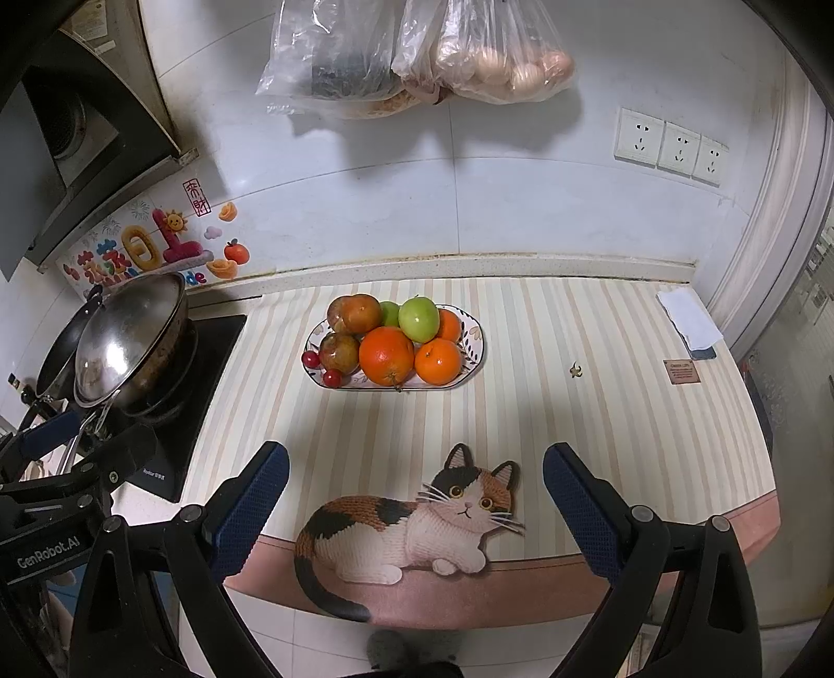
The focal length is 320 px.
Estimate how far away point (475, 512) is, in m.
0.344
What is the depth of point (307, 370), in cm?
46.8
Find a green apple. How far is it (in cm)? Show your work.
Position in the image: (418, 314)
Endpoints: (407, 300), (432, 338)
Apparent size = sqrt((432 - 407)^2 + (338 - 300)^2) = 45 px
Physical size: about 5.9 cm
Distance = focal length * physical size / apparent size = 320 * 5.9 / 45 = 42.0 cm
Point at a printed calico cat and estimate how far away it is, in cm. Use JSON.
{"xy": [363, 537], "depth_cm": 33.9}
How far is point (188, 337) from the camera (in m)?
0.493
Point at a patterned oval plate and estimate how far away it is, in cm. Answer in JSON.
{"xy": [470, 342], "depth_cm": 47.9}
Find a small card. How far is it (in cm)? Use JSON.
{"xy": [682, 370], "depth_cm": 40.7}
